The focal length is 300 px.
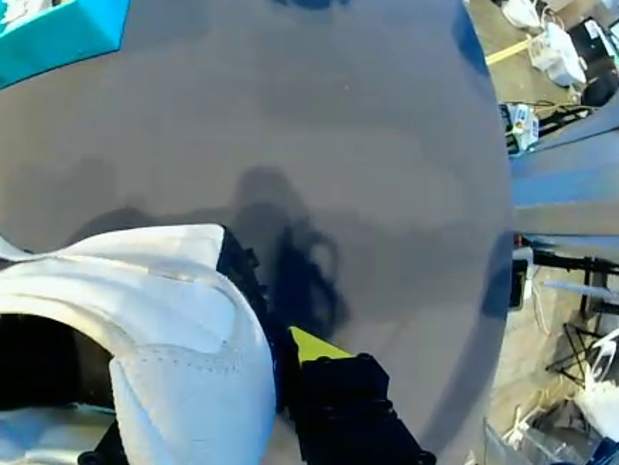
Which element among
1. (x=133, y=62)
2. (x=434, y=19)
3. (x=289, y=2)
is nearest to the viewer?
(x=133, y=62)

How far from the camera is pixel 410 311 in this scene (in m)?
0.408

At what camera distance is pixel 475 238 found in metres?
0.424

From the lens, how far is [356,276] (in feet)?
1.288

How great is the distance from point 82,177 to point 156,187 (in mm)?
122

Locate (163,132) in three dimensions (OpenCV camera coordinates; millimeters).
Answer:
(-191, -133, 345)

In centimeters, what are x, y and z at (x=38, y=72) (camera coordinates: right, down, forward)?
(-45.0, -27.3, 29.4)

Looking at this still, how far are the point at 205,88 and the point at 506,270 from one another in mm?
560

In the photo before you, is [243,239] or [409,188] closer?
[243,239]

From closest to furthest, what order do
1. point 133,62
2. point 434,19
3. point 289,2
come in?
point 133,62, point 289,2, point 434,19

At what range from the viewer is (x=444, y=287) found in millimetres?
417

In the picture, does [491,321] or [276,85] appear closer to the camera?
[276,85]

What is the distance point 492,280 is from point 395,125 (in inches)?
11.85

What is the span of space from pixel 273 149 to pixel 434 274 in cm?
29.0

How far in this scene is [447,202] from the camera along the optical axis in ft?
1.356

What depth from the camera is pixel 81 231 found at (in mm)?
329

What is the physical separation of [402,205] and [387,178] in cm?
4.2

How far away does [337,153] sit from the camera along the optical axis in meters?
0.384

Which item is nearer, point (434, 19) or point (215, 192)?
point (215, 192)

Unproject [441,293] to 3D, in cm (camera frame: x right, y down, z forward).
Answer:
(20.2, 9.2, 41.6)

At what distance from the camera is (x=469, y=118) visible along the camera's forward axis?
16.53 inches

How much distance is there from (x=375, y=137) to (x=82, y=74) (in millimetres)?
461

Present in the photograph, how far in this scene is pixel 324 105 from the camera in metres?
0.379
